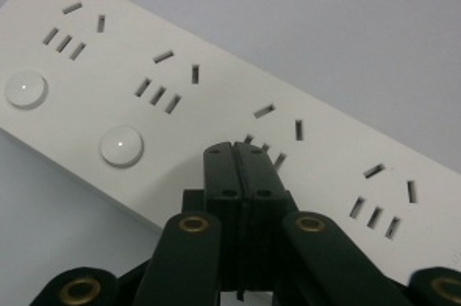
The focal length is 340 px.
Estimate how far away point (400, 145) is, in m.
0.116
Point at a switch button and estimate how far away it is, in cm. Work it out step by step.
Location: (121, 144)
Edges: (100, 147), (142, 147)
Size in the image = 142 - 100 = 42 px
Physical size ~ 1.4 cm
Distance from the camera = focal length * physical size / size in the image = 340 * 1.4 / 42 = 11.3 cm
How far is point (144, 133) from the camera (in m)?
0.118
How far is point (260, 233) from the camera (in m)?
0.082
